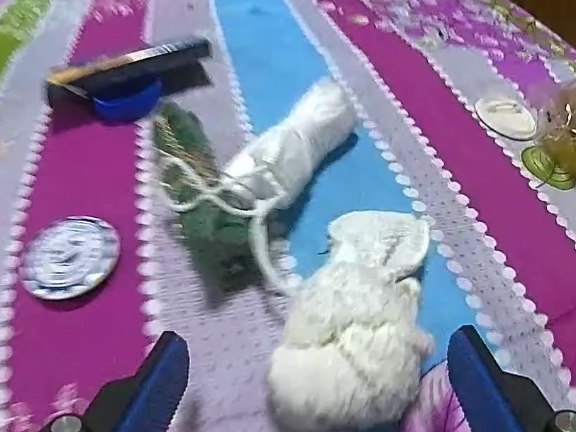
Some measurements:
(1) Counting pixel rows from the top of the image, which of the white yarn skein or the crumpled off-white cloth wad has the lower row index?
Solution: the white yarn skein
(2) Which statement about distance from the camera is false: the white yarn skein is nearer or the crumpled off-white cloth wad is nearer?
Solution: the white yarn skein is nearer
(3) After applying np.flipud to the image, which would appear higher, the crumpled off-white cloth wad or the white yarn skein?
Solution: the crumpled off-white cloth wad
